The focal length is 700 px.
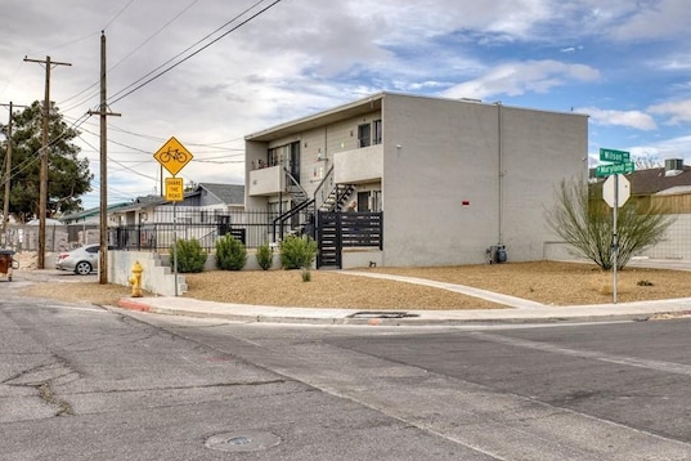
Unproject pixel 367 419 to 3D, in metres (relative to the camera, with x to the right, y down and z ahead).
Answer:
(0.21, 1.81, 6.71)

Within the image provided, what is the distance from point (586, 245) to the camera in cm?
2489

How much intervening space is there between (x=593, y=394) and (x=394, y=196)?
20.0 metres

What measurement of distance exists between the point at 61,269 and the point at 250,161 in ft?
38.9

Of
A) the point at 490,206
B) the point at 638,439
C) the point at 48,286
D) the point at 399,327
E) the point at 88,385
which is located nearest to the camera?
the point at 638,439

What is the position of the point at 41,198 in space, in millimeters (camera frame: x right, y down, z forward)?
(-16117, -1684, 37456)

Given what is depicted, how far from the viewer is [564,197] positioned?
25.7 m

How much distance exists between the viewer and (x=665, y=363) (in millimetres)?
9618

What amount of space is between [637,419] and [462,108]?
77.5 ft

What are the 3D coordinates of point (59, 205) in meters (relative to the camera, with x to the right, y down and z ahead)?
(-29.19, -2.58, 72.08)

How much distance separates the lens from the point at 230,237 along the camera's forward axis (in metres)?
24.1

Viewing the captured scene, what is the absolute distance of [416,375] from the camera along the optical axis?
8960 mm

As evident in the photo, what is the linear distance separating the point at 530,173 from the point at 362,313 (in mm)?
17853

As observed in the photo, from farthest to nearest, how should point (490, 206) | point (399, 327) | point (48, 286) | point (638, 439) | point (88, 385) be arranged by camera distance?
point (490, 206)
point (48, 286)
point (399, 327)
point (88, 385)
point (638, 439)

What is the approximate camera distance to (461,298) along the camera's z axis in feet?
57.7

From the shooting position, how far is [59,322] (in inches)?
578

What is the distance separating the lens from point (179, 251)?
22.7 metres

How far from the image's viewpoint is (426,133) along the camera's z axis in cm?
2822

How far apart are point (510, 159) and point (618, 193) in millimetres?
13084

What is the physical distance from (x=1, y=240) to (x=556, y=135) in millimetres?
44481

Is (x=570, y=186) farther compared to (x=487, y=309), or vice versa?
(x=570, y=186)

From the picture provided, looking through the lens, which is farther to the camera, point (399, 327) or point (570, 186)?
point (570, 186)

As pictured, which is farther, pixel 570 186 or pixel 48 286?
pixel 570 186
